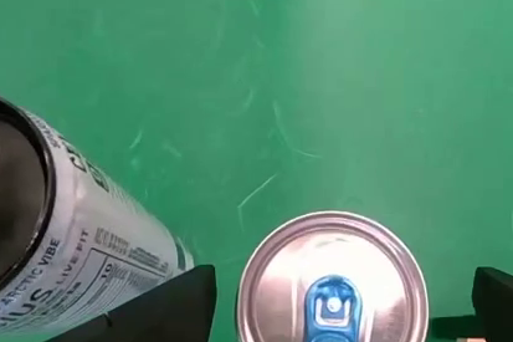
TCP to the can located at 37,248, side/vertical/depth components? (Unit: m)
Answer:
0.068 m left; 0.019 m up; 0.019 m back
